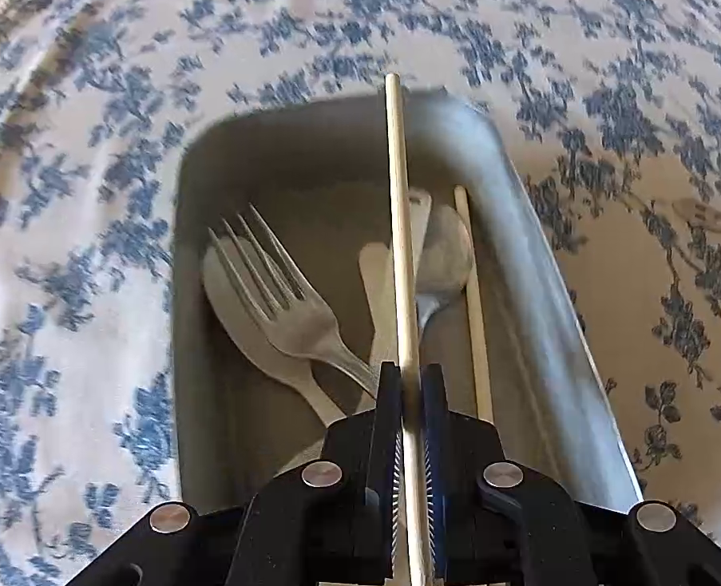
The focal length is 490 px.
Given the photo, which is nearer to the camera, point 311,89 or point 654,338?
point 654,338

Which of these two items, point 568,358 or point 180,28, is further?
point 180,28

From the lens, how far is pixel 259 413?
0.181m

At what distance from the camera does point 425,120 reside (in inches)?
7.66

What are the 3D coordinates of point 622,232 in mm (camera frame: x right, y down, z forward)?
(128, -28, 216)

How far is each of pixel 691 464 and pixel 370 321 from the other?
149mm

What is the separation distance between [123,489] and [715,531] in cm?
24.0

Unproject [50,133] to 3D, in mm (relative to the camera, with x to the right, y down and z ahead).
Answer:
(-208, -99, 266)

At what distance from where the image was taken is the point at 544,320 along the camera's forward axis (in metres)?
0.160

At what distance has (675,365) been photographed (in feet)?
0.596

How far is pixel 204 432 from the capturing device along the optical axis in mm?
148

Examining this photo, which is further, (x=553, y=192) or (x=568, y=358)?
(x=553, y=192)

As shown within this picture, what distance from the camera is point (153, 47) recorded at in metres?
0.301

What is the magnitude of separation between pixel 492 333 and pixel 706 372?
4.10 inches

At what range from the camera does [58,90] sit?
0.938 ft

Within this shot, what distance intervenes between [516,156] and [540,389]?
12.7 cm

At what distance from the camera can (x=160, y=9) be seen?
33.0cm

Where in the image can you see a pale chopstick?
(404, 273)
